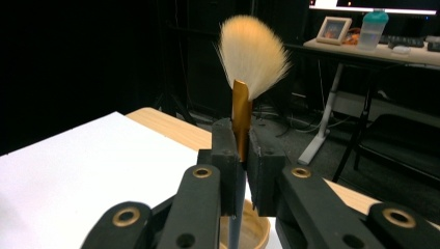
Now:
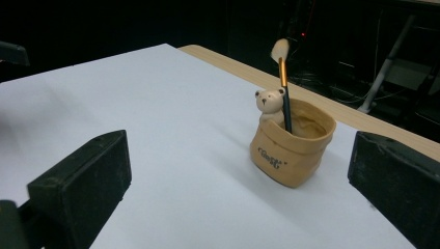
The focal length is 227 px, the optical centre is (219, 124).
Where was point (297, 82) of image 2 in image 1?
[257, 116]
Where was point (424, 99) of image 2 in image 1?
[365, 130]
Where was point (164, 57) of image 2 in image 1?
[111, 130]
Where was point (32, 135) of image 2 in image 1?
out of view
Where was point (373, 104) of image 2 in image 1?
[326, 131]
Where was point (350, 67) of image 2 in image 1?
[302, 99]
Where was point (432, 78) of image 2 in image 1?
[366, 114]
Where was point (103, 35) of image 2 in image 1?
[53, 94]
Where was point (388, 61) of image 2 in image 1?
[332, 94]
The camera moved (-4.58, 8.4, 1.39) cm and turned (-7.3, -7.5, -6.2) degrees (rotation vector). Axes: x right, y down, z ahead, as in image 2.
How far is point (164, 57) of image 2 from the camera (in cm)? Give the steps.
Match in image 1: (111, 130)
Lens distortion: small
Without the rotation = (111, 130) rotated by (7.3, 7.5, 6.2) degrees = (146, 92)
Parallax in y = 92 − 57 = 35 px
Pixels from centre = 92 − 124 = -32 px
Depth = (focal length × move down − pixels from centre × move ahead) / parallax = (227 × 8.4 − (-32) × 1.39) / 35 = (1906.8 − (-44.48)) / 35 = 1951.28 / 35 = 55.8 cm
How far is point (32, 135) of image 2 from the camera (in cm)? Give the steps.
Match in image 1: out of view, so can't triangulate
Depth ≈ 31.7 cm
